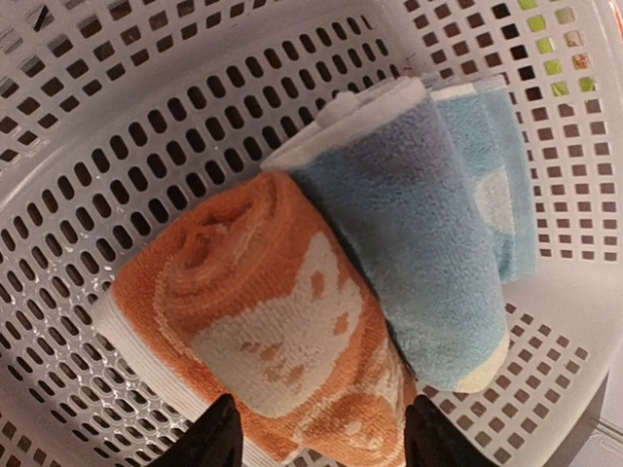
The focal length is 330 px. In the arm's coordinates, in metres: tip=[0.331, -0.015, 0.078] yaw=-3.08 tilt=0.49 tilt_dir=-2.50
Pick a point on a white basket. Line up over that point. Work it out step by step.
White basket: at (141, 107)
Going straight down, the gripper lands at: (311, 397)
Gap right in the image ≈ -0.054 m
Gap up in the image ≈ 0.104 m
Image right, in the arm's axes = (cos(yaw), sin(yaw)) = (cos(-3.08), sin(-3.08)) = (-0.998, -0.062)
Image up, in the arm's axes = (-sin(yaw), cos(yaw)) = (0.062, -0.998)
Move = gap right × image right + gap up × image up = -0.054 × (-0.998, -0.062) + 0.104 × (0.062, -0.998) = (0.060, -0.100) m
Goal = tip + move = (0.331, -0.015) + (0.060, -0.100) = (0.391, -0.115) m
Distance to move = √(0.060² + (-0.100)²) = 0.117 m
Lined up before the move (within 0.02 m)? 0.117 ≥ 0.02, so no
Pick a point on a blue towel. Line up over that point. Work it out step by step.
Blue towel: at (382, 172)
Going straight down, the gripper lands at: (311, 397)
Gap right in the image ≈ 0.025 m
Gap up in the image ≈ 0.073 m
Image right, in the arm's axes = (cos(yaw), sin(yaw)) = (cos(-3.08), sin(-3.08)) = (-0.998, -0.062)
Image up, in the arm's axes = (-sin(yaw), cos(yaw)) = (0.062, -0.998)
Move = gap right × image right + gap up × image up = 0.025 × (-0.998, -0.062) + 0.073 × (0.062, -0.998) = (-0.020, -0.074) m
Goal = tip + move = (0.331, -0.015) + (-0.020, -0.074) = (0.311, -0.089) m
Distance to move = √((-0.020)² + (-0.074)²) = 0.077 m
Lined up before the move (within 0.02 m)? 0.077 ≥ 0.02, so no
